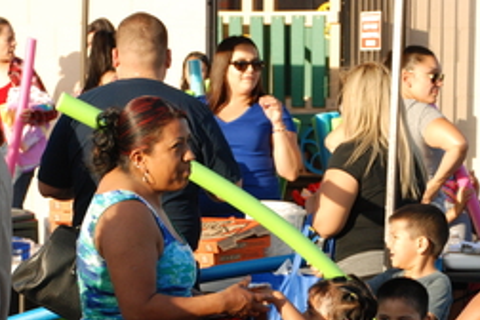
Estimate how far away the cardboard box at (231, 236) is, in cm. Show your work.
Edge pixels: (201, 235), (268, 233)
Real size ~ 32.0 cm
Size in the image = sqrt((268 - 201)**2 + (235 - 233)**2) = 67 px
Focal length ~ 1180 px
Depth = focal length * real size / size in the image = 1180 * 32.0 / 67 = 563.6 cm
